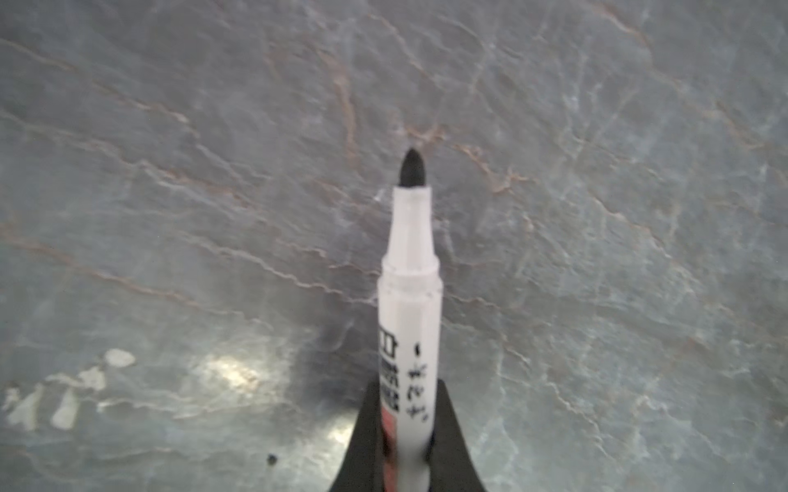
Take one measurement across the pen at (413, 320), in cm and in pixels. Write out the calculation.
Actual span ~ 1.3 cm
Endpoints: (379, 320), (440, 320)
Span in the image = 440 - 379 = 61 px
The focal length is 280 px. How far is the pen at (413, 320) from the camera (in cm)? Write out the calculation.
Distance from the camera = focal length * actual span / span in the image = 280 * 1.3 / 61 = 6.0 cm
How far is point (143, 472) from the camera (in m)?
0.09
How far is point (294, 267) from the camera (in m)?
0.09
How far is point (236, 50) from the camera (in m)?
0.08
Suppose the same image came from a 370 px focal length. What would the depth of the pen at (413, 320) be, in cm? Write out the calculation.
Distance from the camera = focal length * actual span / span in the image = 370 * 1.3 / 61 = 7.9 cm
